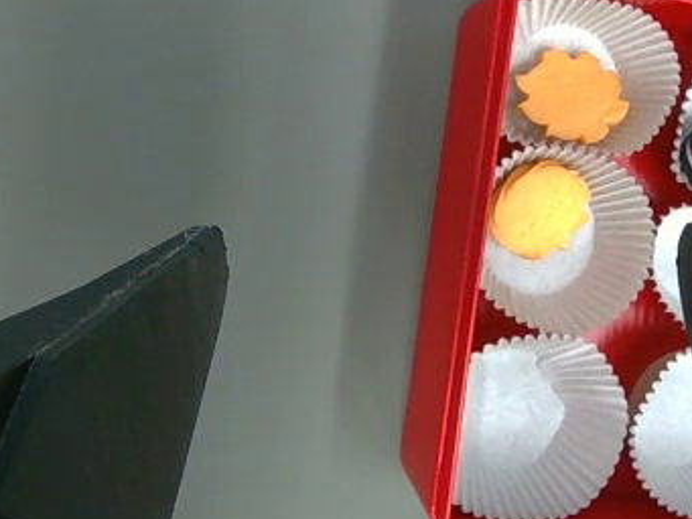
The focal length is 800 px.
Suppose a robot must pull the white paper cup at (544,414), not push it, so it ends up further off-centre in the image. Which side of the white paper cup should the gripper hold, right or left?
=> Right.
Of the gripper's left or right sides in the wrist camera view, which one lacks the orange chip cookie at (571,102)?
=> Left.
